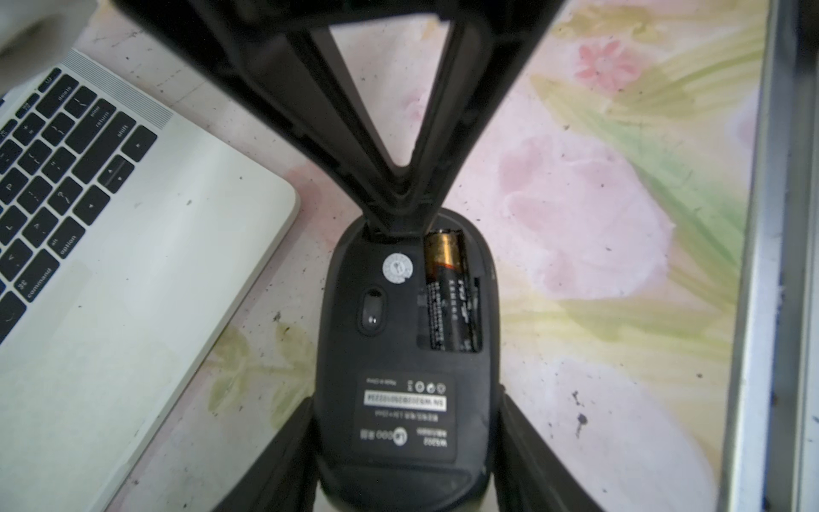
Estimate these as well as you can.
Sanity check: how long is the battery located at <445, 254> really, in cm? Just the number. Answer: 3.7
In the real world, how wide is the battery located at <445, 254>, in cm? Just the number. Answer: 1.3
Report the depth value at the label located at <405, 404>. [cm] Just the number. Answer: 8.0
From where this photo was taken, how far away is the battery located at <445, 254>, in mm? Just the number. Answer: 97
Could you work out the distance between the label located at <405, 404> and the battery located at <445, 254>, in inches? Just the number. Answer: 1.7
